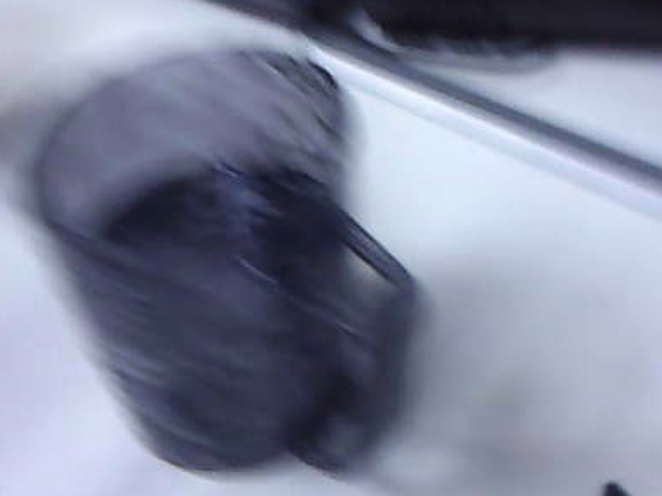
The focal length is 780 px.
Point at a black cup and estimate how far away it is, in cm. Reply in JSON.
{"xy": [257, 283], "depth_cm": 16.9}
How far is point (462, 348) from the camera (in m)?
0.248
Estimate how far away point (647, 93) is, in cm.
34.6
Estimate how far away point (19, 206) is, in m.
0.307
